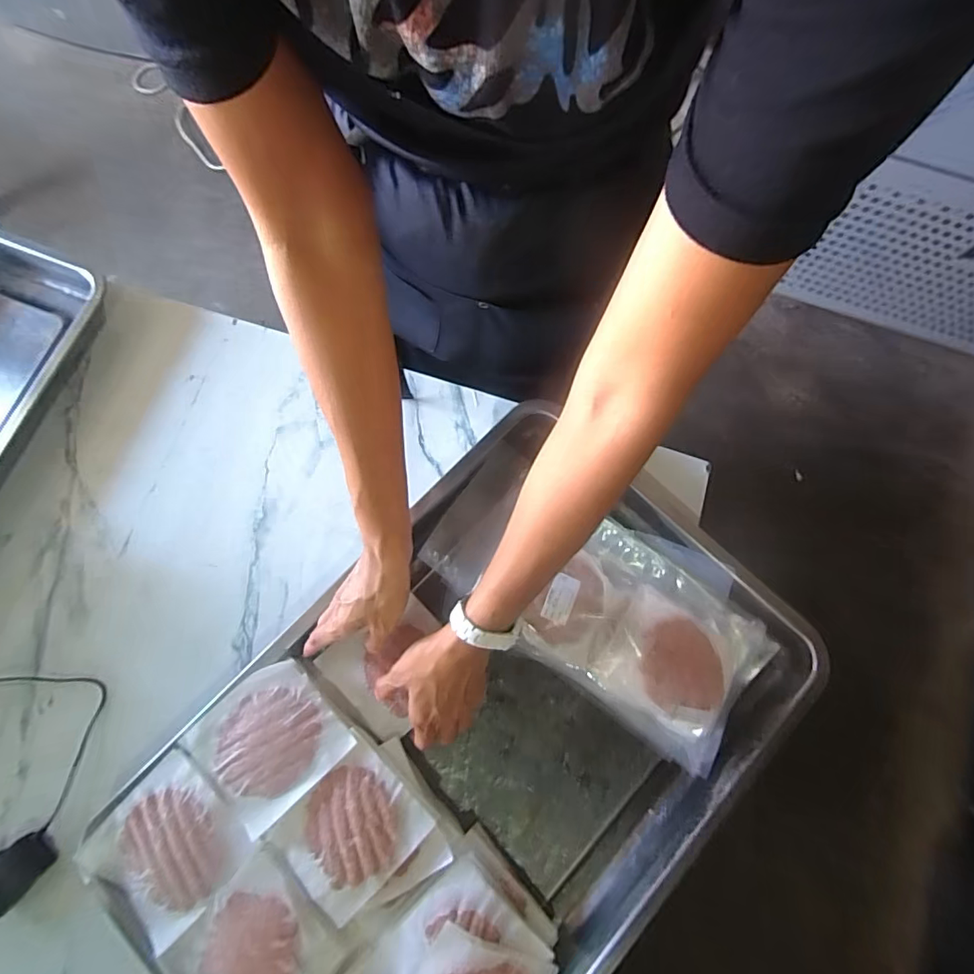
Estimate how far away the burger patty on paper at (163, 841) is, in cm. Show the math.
Endpoints: (85, 881), (197, 769)
True size ≈ 13.2 cm
Size in pixels = √((197 − 85)² + (881 − 769)²) = 158 px
Focal length ≈ 500 px
Distance = focal length × true size ÷ size in pixels = 500 × 13.2 ÷ 158 = 41.8 cm
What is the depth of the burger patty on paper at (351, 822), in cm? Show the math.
Endpoints: (304, 888), (407, 785)
True size ≈ 12.6 cm
Size in pixels = √((407 − 304)² + (888 − 785)²) = 146 px
Distance = focal length × true size ÷ size in pixels = 500 × 12.6 ÷ 146 = 43.2 cm
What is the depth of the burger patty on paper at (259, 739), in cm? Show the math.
Endpoints: (214, 789), (322, 698)
True size ≈ 12.5 cm
Size in pixels = √((322 − 214)² + (789 − 698)²) = 141 px
Distance = focal length × true size ÷ size in pixels = 500 × 12.5 ÷ 141 = 44.3 cm
